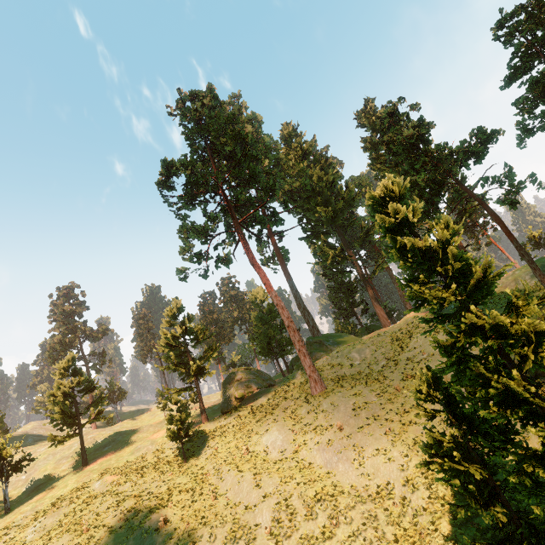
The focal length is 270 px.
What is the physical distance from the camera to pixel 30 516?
24875 millimetres

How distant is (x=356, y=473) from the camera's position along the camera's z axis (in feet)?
63.5

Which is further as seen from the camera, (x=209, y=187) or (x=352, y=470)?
(x=209, y=187)

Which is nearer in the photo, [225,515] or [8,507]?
[225,515]

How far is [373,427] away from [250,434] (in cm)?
1187

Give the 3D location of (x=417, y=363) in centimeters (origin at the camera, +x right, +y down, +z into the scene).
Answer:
(1419, 887, 2664)

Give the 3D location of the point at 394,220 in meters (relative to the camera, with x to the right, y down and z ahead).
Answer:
(4.87, -2.09, 10.86)

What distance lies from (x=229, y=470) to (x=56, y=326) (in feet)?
197

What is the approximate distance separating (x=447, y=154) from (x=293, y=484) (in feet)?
94.9

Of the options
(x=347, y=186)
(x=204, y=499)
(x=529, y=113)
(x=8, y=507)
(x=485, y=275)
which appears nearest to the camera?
(x=485, y=275)

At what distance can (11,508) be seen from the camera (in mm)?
29328

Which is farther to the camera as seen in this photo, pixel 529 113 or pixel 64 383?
pixel 64 383

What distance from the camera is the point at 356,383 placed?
28.2 m

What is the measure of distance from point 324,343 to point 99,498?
31.6 meters

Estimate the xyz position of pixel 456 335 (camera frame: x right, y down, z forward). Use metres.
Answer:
(6.58, 2.26, 9.73)

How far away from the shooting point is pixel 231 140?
35781mm

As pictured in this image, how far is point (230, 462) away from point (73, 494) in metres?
16.5

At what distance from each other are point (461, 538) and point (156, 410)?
209 feet

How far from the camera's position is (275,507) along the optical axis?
18.3 meters

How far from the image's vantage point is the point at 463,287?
36.6ft

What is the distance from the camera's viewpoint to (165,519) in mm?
19750

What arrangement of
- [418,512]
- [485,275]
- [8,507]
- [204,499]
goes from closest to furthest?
[485,275] < [418,512] < [204,499] < [8,507]

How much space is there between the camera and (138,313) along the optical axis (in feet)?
234
